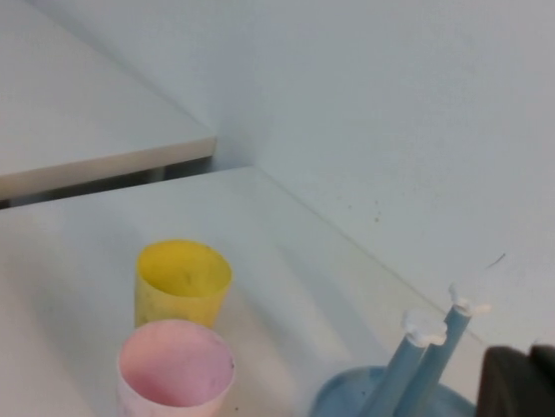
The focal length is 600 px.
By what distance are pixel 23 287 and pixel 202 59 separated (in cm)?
46.9

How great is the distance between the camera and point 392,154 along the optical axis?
68.3 cm

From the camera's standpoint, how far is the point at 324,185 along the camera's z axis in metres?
0.768

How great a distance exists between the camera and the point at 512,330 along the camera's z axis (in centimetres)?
61.9

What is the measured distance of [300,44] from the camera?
2.460ft

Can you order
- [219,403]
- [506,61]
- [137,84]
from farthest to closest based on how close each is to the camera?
[137,84] > [506,61] > [219,403]

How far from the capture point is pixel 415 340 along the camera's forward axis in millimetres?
407

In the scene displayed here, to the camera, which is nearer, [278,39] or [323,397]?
[323,397]

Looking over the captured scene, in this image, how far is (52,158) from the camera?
75.5 cm

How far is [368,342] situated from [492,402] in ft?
1.646

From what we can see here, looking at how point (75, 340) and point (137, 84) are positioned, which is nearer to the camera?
point (75, 340)

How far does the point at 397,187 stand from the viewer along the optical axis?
0.688 metres

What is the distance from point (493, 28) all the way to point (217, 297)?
0.358 meters

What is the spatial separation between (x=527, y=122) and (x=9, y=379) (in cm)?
49.3

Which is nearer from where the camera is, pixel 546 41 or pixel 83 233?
pixel 546 41

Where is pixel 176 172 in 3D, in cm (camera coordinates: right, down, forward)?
(-15.7, -5.6, 94.3)

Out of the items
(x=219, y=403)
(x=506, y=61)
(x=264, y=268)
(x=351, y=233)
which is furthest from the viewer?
(x=351, y=233)

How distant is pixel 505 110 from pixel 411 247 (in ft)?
0.614

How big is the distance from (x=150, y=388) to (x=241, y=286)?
0.203 metres

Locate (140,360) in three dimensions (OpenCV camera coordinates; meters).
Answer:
(-0.094, 0.104, 0.416)

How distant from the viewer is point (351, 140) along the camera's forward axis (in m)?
0.722

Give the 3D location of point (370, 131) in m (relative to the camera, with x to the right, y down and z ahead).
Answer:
(0.107, -0.089, 0.700)

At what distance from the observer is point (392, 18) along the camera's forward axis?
2.129ft
